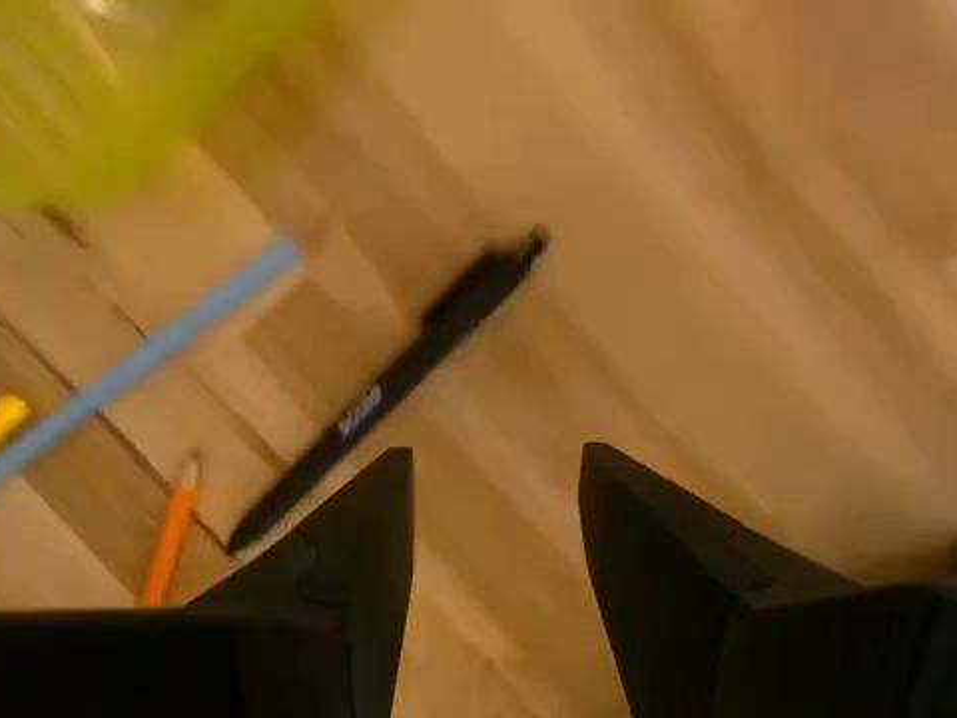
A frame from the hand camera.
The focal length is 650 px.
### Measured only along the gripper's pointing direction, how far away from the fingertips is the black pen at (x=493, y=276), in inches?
2.9 in

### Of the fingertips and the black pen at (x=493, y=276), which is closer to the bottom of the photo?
The fingertips

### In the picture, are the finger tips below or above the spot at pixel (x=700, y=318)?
Below

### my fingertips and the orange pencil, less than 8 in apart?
Yes

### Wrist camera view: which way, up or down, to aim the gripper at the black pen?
Up

